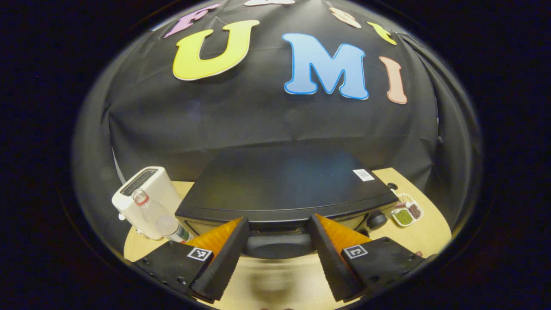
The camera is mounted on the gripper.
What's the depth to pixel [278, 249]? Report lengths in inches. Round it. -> 5 inches
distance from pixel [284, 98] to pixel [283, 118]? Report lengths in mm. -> 77 millimetres
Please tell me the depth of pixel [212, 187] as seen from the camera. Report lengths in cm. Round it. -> 20 centimetres
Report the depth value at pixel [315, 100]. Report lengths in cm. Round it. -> 41 centimetres
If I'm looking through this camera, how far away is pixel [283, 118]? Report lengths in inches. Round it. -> 17 inches
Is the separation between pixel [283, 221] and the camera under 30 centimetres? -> yes
